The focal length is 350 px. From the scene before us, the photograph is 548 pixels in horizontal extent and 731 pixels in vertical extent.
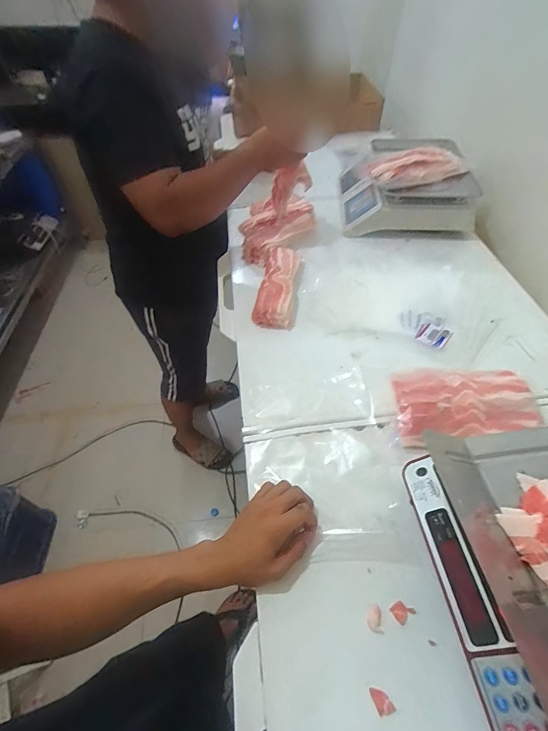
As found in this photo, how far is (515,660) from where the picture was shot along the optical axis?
0.354 m

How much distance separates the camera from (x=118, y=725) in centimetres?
35.0

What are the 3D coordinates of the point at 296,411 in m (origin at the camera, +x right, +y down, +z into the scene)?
(0.038, 0.080, 0.613)

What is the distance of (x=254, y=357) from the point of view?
2.254 ft

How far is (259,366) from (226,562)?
1.102 feet

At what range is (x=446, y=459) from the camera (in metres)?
0.417

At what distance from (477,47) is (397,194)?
119.9 cm

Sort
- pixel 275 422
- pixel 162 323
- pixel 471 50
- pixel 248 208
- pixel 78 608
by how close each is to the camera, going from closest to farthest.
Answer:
pixel 78 608, pixel 275 422, pixel 248 208, pixel 162 323, pixel 471 50

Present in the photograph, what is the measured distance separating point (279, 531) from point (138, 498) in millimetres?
1377

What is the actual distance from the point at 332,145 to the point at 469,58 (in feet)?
2.994

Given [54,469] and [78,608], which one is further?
[54,469]

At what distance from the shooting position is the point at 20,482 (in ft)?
5.101

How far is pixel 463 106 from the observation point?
1572 millimetres

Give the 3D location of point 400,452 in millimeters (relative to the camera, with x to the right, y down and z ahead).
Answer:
(195, 133, 544)

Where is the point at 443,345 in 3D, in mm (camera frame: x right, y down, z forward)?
(329, -38, 687)

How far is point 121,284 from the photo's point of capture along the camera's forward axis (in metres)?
1.089

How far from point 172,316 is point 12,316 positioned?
3.995ft

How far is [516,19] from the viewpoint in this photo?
1.374m

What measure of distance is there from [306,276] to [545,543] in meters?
0.615

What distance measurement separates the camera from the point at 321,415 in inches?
23.73

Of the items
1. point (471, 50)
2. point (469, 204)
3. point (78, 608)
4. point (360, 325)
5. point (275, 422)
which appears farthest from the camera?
point (471, 50)

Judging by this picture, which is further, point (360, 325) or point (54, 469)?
point (54, 469)

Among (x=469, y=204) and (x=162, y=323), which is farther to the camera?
(x=162, y=323)
